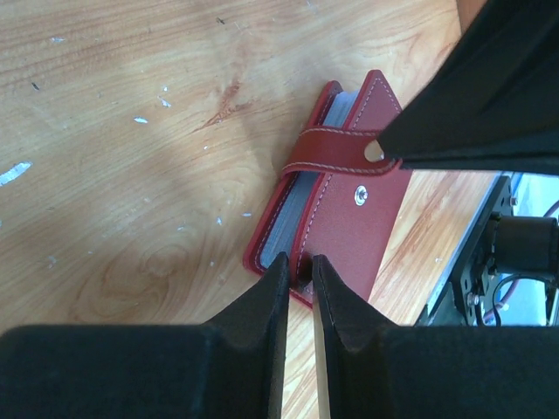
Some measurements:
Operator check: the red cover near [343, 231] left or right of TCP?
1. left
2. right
2
